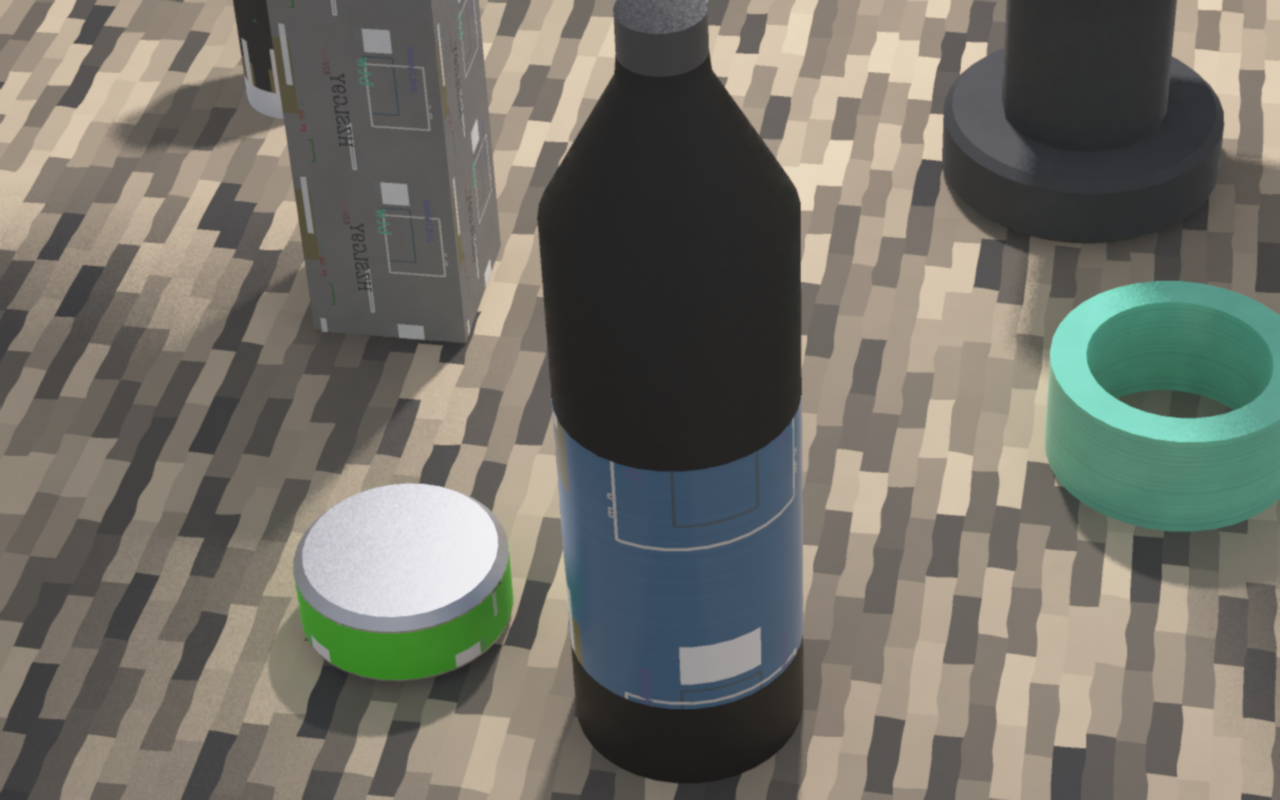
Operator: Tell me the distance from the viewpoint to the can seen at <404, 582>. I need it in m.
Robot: 1.099 m
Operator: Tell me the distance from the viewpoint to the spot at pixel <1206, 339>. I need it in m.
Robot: 1.200 m
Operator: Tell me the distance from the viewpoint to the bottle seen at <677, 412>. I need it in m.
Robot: 0.944 m
